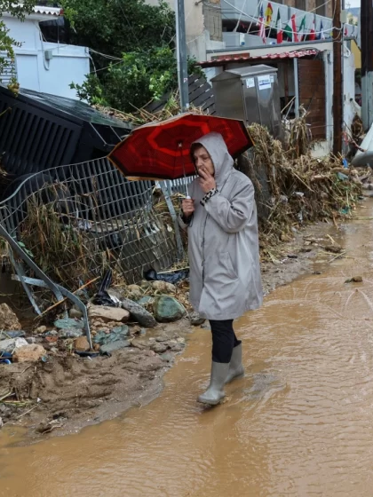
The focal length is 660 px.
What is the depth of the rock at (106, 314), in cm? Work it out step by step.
Edge pixels: (87, 311), (129, 316)
True span: about 35.7 cm
Span in pixels = sqrt((129 - 87)^2 + (316 - 311)^2) = 42 px
Distance from the camera = focal length * true span / span in pixels = 660 * 35.7 / 42 = 561.0 cm
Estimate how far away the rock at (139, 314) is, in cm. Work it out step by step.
Edge pixels: (122, 299), (154, 326)
True span: about 36.0 cm
Span in pixels = sqrt((154 - 122)^2 + (326 - 299)^2) = 42 px
Distance from the camera = focal length * true span / span in pixels = 660 * 36.0 / 42 = 565.7 cm
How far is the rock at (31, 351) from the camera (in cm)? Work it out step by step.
Edge pixels: (12, 353), (46, 353)
True span: about 24.5 cm
Span in pixels = 46 - 12 = 34 px
Distance from the camera = focal length * true span / span in pixels = 660 * 24.5 / 34 = 475.6 cm
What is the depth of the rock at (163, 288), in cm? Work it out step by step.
Edge pixels: (151, 286), (176, 288)
True span: about 24.1 cm
Span in pixels = sqrt((176 - 151)^2 + (288 - 286)^2) = 25 px
Distance from the camera = focal length * true span / span in pixels = 660 * 24.1 / 25 = 636.2 cm
